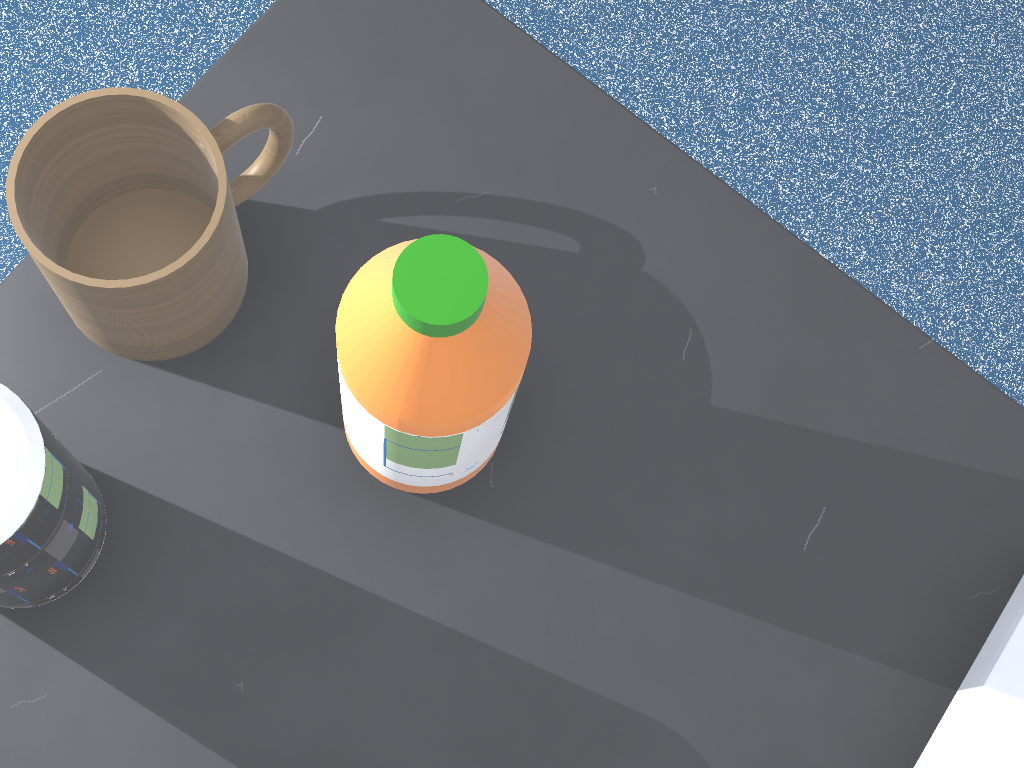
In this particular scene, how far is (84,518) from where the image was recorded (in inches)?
21.64

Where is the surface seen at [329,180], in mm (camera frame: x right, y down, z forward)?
(-80, -90, 645)

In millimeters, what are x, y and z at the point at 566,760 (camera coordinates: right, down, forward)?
(22, 151, 587)

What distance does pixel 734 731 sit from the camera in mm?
596

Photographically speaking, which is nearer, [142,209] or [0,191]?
[142,209]

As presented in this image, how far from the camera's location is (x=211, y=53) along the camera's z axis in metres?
1.381

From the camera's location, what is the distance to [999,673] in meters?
0.584

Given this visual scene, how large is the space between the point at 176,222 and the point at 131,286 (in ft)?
0.354

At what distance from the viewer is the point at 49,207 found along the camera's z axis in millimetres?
582

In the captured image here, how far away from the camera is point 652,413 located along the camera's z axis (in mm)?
629

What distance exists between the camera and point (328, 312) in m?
0.628

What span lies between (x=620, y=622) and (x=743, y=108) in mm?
907

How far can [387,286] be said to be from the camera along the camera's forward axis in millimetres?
480

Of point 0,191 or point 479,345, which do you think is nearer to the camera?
point 479,345

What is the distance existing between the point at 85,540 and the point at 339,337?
0.467ft

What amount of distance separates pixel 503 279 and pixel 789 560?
0.200 metres

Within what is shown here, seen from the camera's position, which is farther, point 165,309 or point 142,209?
point 142,209

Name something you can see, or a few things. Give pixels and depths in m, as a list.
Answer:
- bottle (430,361): 0.476 m
